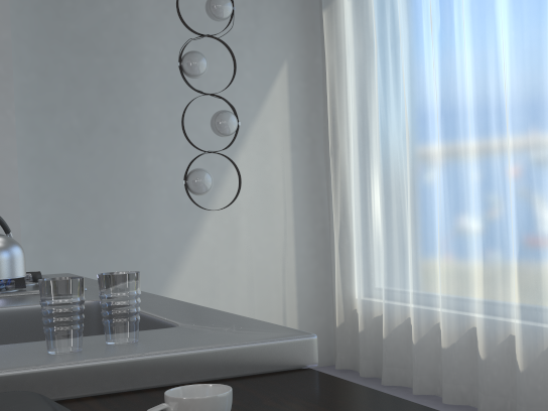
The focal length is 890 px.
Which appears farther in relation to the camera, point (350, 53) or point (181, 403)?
point (350, 53)

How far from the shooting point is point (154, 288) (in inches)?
228

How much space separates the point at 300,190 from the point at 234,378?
4.79 meters

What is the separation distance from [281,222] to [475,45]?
2.12m

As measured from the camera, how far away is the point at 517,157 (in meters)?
4.22

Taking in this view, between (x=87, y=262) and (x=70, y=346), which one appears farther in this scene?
(x=87, y=262)

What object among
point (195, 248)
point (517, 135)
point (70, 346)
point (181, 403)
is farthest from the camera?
point (195, 248)

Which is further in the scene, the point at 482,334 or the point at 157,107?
the point at 157,107

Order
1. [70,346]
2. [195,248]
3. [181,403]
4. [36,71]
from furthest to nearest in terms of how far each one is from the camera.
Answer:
1. [195,248]
2. [36,71]
3. [70,346]
4. [181,403]

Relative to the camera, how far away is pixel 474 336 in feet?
15.4

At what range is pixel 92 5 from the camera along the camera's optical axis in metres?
5.68

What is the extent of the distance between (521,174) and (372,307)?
1751 millimetres

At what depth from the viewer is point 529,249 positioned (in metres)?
4.18

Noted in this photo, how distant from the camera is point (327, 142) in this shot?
20.2 ft

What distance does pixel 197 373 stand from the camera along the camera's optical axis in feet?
4.72

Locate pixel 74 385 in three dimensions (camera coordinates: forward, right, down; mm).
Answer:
(1361, -300, 271)

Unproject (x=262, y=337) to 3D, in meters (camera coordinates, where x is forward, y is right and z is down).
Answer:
(1.51, -0.02, 0.22)

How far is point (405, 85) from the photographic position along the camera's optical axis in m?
5.13

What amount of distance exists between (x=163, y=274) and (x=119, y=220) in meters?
0.45

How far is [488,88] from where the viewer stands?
4.48 m

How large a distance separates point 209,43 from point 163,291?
166cm

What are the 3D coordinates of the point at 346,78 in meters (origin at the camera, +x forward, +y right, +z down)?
(5.89, 0.48, -0.84)

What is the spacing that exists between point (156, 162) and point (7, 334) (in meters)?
3.58
